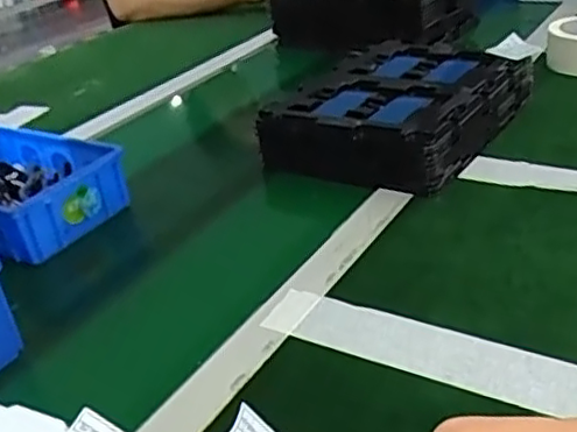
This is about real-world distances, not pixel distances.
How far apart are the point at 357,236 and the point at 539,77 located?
1.383 feet

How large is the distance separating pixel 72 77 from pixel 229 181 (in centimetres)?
71.4

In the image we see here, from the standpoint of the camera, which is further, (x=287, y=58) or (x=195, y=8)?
(x=195, y=8)

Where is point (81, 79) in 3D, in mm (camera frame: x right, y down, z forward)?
(-305, -205, 1138)

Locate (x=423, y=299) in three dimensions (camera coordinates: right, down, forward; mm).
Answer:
(106, 66, 552)

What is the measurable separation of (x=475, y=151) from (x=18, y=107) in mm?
664

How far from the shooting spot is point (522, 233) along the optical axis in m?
0.62

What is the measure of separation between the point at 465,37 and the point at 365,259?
696 mm

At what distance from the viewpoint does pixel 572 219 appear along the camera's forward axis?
24.76 inches

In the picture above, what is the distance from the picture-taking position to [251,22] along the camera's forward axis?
1259mm

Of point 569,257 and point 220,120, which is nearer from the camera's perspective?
point 569,257

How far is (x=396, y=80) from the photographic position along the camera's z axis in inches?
32.02

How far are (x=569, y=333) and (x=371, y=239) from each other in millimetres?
212

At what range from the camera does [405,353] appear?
20.15 inches

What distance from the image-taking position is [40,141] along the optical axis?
0.81 m

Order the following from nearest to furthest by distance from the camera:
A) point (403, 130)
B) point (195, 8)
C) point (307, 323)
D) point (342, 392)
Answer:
1. point (342, 392)
2. point (307, 323)
3. point (403, 130)
4. point (195, 8)

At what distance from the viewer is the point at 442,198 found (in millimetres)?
689

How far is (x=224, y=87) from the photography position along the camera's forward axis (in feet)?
5.24

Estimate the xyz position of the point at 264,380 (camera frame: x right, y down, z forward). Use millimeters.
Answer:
(-16, 116, 518)

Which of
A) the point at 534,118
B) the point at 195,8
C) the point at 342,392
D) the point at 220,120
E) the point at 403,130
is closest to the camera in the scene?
the point at 342,392

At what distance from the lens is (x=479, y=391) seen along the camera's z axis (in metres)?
0.47

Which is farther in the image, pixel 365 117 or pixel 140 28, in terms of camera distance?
pixel 140 28

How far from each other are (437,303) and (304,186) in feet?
0.96
